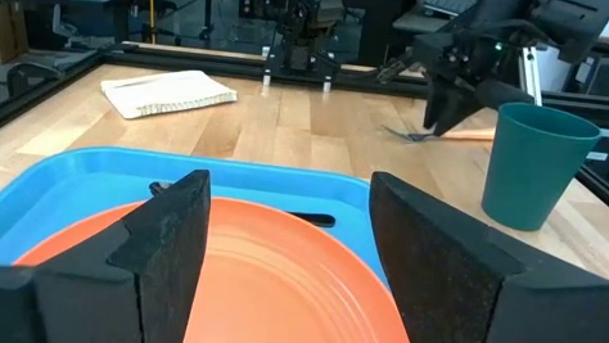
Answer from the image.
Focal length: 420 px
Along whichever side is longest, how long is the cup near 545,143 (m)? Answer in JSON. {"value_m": 0.124}
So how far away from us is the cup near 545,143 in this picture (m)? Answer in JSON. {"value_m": 0.371}
